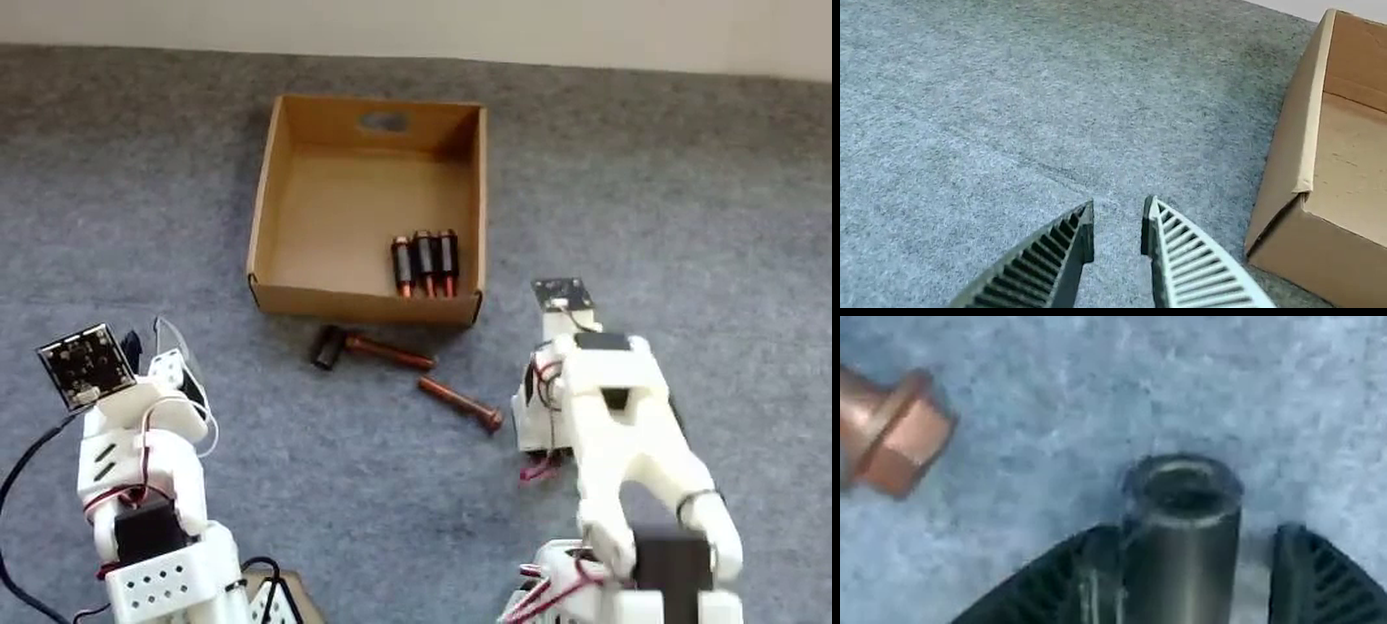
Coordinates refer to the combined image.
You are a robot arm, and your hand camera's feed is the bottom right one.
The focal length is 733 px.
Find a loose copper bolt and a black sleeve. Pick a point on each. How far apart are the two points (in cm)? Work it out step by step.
Loose copper bolt: pixel (840, 405), depth ≈ 9.9 cm
Black sleeve: pixel (1179, 594), depth ≈ 10.6 cm
Difference in the image plane ≈ 5.3 cm
Depth difference = 10.6 - 9.9 = 0.7 cm
Straight-line distance = √(difference in the image plane² + depth difference²) = √(5.3² + 0.7²) = 5.3 cm
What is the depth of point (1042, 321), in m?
0.103
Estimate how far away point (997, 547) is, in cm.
12.3
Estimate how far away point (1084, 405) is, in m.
0.110
